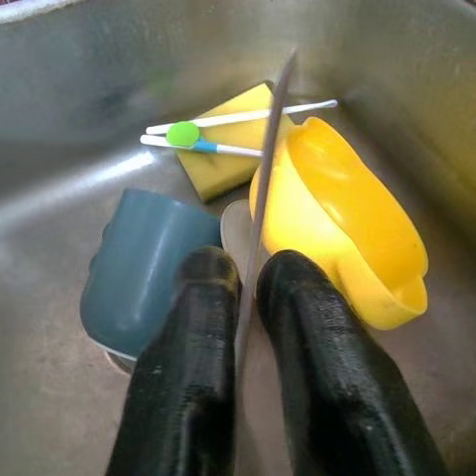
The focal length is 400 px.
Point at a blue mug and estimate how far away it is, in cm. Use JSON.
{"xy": [152, 232], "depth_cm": 24.3}
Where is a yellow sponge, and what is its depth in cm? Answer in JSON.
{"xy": [215, 174], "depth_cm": 30.9}
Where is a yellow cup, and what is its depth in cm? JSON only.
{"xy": [321, 227], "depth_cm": 17.9}
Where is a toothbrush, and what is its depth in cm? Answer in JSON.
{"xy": [253, 114], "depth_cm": 31.2}
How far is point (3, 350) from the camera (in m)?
0.293
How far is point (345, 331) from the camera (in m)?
0.065
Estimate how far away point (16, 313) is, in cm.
30.7
